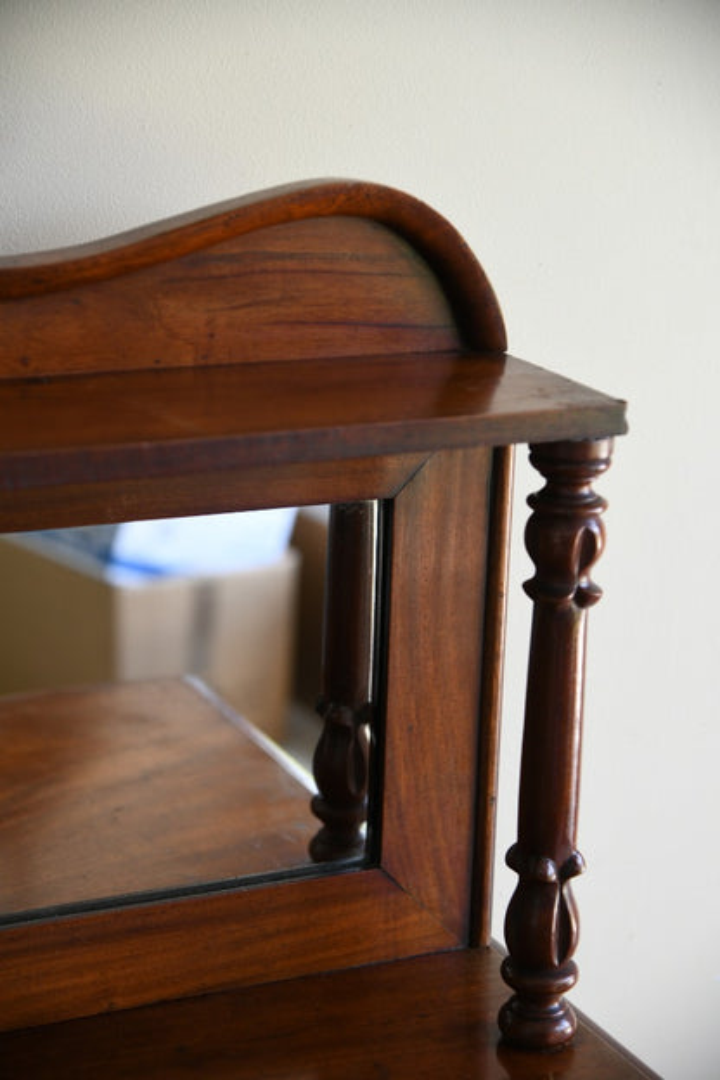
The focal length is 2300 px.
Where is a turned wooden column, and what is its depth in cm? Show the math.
Pixel: (551, 741)
Edges: (535, 1042), (572, 445)
Size in the image = √((572 - 535)² + (1042 - 445)²) = 598 px
Real size ≈ 32.0 cm
Depth = focal length × real size / size in the image = 2300 × 32.0 / 598 = 123.1 cm
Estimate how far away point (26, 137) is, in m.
1.251
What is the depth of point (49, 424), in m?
1.084
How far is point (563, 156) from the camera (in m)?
1.423
